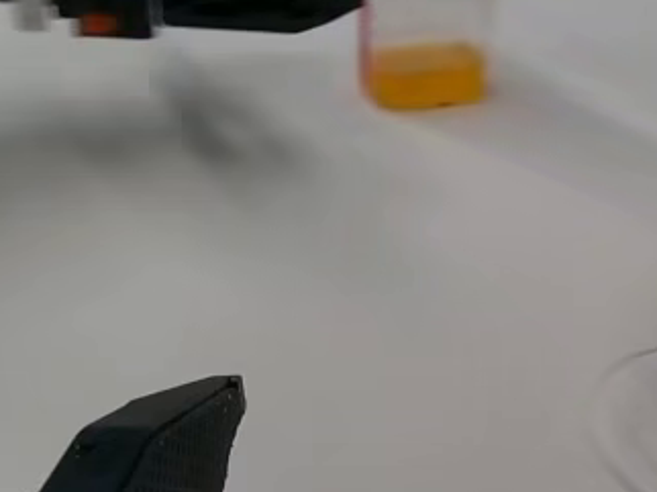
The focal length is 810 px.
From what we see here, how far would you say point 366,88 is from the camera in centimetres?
36.8

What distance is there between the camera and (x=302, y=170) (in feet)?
1.04

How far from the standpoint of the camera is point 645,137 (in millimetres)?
332

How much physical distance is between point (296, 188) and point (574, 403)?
0.458 ft

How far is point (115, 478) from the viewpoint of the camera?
70 millimetres

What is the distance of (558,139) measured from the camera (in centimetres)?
33.3

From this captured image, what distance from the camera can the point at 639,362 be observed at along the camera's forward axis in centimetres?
22.1

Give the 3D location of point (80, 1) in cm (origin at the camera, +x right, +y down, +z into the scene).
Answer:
(-8.2, -8.1, 28.9)

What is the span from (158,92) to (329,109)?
0.253 ft

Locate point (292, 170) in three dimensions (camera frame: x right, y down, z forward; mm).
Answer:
(-13, -29, 319)

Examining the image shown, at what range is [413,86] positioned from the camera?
0.36 meters

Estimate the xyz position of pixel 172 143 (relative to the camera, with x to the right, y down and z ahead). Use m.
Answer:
(-0.061, -0.040, 0.335)

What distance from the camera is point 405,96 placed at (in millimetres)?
361

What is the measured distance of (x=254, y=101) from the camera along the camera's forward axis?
367mm

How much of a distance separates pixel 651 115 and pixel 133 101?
228 millimetres

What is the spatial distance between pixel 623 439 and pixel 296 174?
0.17 metres
